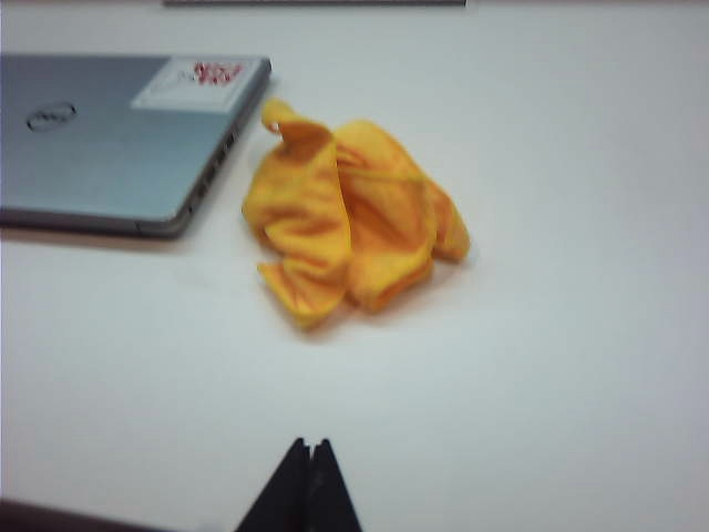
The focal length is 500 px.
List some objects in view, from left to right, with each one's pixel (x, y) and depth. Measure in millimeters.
- gray laptop: [125, 144], 396 mm
- yellow cloth: [349, 211], 323 mm

